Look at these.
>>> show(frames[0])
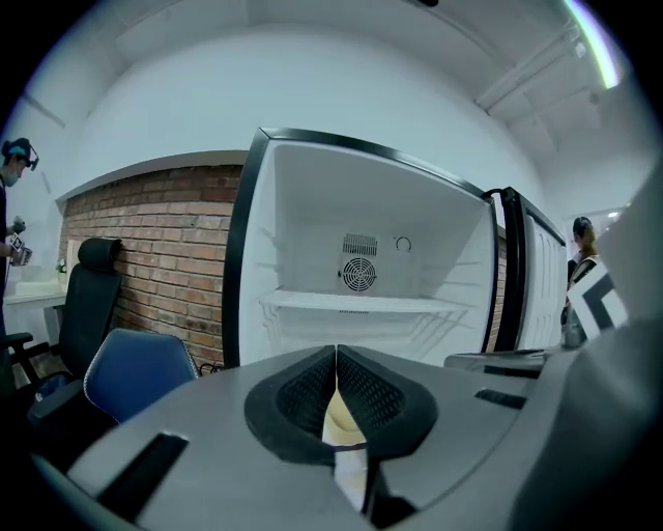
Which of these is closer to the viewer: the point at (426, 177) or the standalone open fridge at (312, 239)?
point at (426, 177)

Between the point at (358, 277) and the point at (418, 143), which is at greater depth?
point at (418, 143)

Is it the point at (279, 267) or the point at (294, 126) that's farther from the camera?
point at (294, 126)

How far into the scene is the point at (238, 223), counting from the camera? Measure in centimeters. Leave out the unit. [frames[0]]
15.1

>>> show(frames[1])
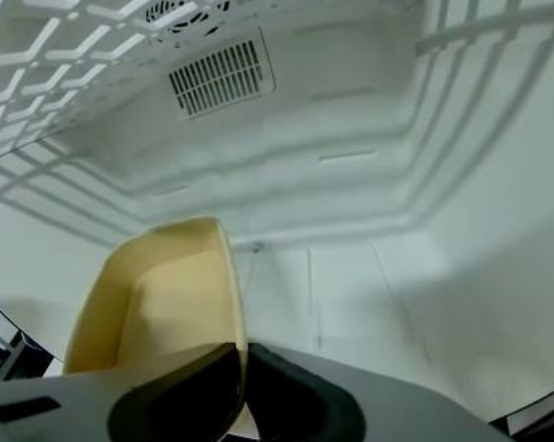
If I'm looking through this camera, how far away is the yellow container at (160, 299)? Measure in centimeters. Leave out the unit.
14.9

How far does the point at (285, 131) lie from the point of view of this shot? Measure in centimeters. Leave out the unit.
19.9

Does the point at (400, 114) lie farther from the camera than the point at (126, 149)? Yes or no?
No.

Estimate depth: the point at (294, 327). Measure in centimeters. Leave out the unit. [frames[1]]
15.2

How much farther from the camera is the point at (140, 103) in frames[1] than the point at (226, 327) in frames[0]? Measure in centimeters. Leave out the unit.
3.5

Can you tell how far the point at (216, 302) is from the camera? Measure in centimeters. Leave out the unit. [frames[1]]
14.2

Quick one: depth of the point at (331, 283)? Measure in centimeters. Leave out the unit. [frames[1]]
18.1

